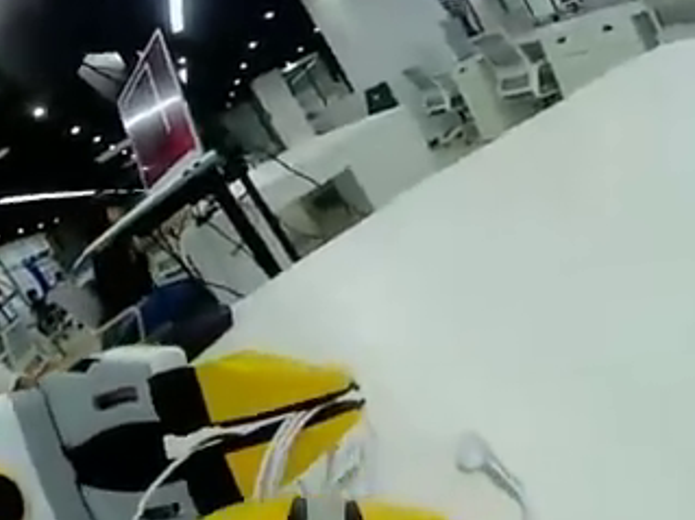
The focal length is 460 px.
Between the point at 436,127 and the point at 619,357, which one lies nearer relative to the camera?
the point at 619,357

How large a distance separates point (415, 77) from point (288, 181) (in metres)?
2.872

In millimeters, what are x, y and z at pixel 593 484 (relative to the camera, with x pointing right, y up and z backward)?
(89, -77, -132)

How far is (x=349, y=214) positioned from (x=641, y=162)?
2.071m

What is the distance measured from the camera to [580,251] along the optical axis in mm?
270

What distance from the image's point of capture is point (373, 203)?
2093mm

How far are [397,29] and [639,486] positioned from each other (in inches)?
191.61

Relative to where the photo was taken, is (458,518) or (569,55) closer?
(458,518)

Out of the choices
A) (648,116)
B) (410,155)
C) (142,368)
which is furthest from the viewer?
(410,155)

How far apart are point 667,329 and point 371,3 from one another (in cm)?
488.0

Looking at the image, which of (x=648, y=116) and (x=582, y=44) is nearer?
(x=648, y=116)

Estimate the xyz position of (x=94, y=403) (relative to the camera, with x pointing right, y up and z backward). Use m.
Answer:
(-0.093, -0.052, -0.145)

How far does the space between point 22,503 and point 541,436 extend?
0.203 meters

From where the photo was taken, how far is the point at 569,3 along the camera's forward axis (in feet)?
14.288

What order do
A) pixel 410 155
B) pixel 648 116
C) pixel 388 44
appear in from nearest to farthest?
pixel 648 116 → pixel 410 155 → pixel 388 44

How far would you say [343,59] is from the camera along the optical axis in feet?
15.755

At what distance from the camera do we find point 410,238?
0.457m

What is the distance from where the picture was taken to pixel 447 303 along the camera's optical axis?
1.006 feet

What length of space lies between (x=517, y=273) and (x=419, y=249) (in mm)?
139

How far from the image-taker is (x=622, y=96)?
1.718 ft

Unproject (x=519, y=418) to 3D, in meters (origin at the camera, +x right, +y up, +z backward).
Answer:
(0.076, -0.068, -0.182)

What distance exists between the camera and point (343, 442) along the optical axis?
0.760 ft

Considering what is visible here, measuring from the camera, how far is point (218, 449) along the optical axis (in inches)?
5.85
